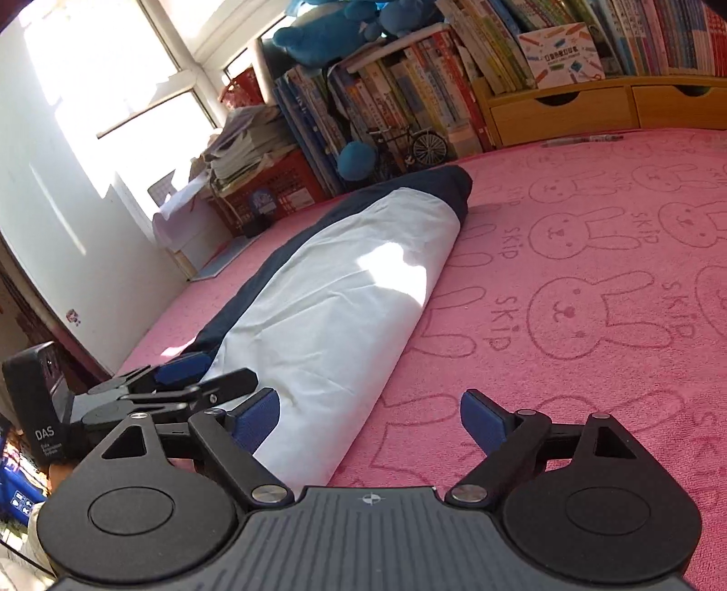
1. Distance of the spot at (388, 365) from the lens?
around 23cm
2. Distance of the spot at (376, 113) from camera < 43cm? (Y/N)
N
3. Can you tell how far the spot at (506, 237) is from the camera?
around 30cm
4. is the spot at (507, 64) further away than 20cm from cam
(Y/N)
Y
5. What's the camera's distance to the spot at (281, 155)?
around 60cm
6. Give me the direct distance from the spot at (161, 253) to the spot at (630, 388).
around 91cm
